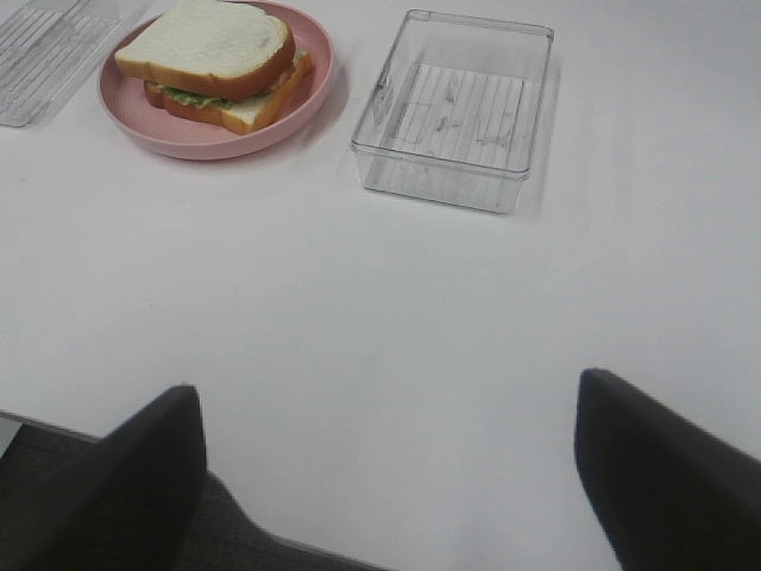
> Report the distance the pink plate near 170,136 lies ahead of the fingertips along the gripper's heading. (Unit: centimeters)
41.3 cm
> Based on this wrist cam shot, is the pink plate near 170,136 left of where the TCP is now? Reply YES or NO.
YES
